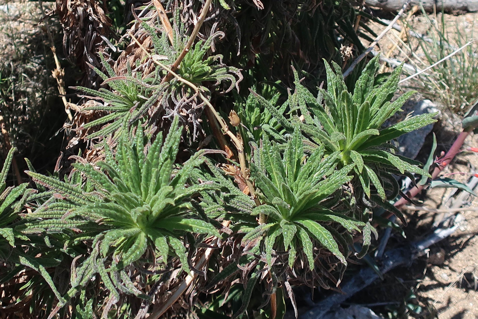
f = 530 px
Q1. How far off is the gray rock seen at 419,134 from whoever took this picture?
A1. 91.6 centimetres, roughly.

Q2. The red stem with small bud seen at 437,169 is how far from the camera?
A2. 75.2 centimetres, roughly.

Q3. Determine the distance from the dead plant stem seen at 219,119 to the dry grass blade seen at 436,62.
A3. I get 34.4 centimetres.

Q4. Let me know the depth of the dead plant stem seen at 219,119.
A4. Depth: 63.3 centimetres.

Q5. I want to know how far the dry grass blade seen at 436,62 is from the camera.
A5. It's roughly 75.7 centimetres from the lens.

